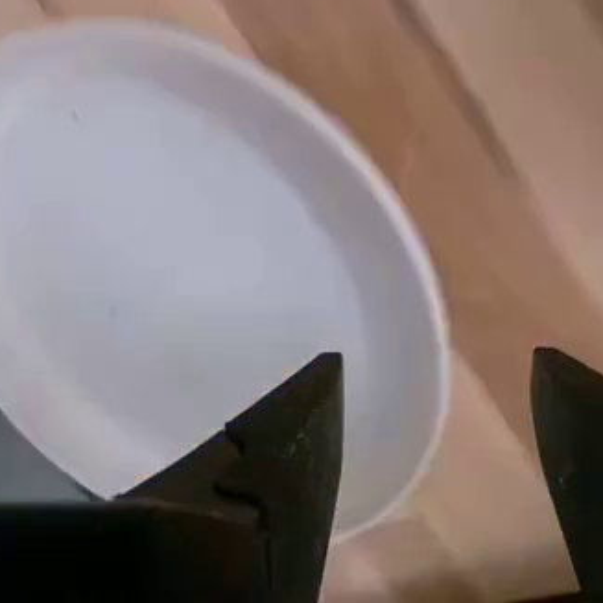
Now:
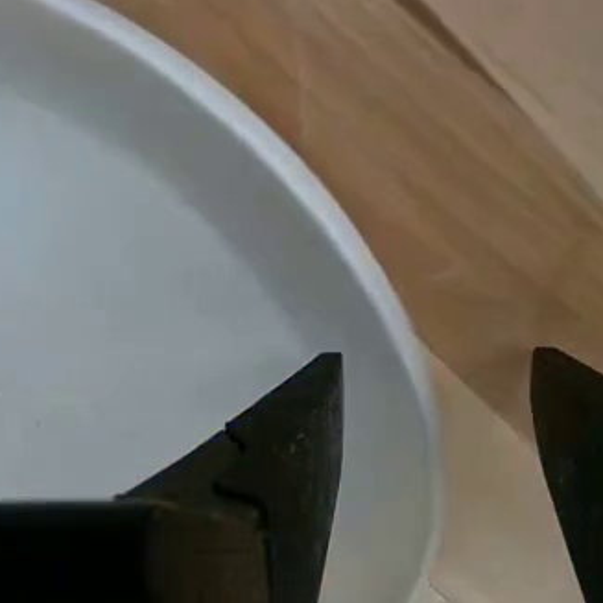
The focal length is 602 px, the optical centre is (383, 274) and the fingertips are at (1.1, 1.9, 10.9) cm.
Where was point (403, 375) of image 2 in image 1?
[435, 363]
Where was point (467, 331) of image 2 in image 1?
[486, 336]
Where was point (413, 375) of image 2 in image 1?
[443, 363]
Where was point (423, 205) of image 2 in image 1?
[465, 240]
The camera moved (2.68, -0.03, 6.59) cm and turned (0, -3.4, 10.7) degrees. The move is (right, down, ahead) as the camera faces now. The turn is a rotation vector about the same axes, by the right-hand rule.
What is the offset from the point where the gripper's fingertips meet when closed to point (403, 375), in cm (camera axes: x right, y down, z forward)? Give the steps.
Same point in image 1: (435, 363)
Lens distortion: small
With the camera's turn undone = (435, 363) rotated by (0, 3.4, -10.7) degrees = (487, 349)
Shift in x = 487 - 403 = 84 px
Pixels from centre = 487 - 383 = 104 px
Depth = (focal length × move right - pixels from centre × move ahead) / shift = (602 × 2.68 - 104 × 6.59) / 84 = (1613.36 - 685.36) / 84 = 928 / 84 = 11.0 cm
Right of the camera = (x - centre x) × depth / focal length = (403 - 383) × 11.0 / 602 = 0.4 cm
Down from the camera = (y - centre y) × depth / focal length = (375 - 274) × 11.0 / 602 = 1.8 cm
Offset = (right, down, depth) - fingertips = (0.4, 1.8, 11.0) - (1.1, 1.9, 10.9) = (-0.7, -0.1, 0.1) cm
If I closed now, would that point be between the fingertips? yes
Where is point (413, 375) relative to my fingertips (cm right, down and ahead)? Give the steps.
Same point in image 1: (443, 363)
Lens distortion: small
With the camera's turn undone = (443, 363) rotated by (0, 3.4, -10.7) degrees = (495, 348)
Shift in x = 495 - 413 = 82 px
Pixels from centre = 495 - 383 = 112 px
Depth = (focal length × move right - pixels from centre × move ahead) / shift = (602 × 2.68 - 112 × 6.59) / 82 = (1613.36 - 738.08) / 82 = 875.28 / 82 = 10.7 cm
Right of the camera = (x - centre x) × depth / focal length = (413 - 383) × 10.7 / 602 = 0.5 cm
Down from the camera = (y - centre y) × depth / focal length = (375 - 274) × 10.7 / 602 = 1.8 cm
Offset = (right, down, depth) - fingertips = (0.5, 1.8, 10.7) - (1.1, 1.9, 10.9) = (-0.6, -0.1, -0.2) cm
If I closed now, would that point be between the fingertips? yes
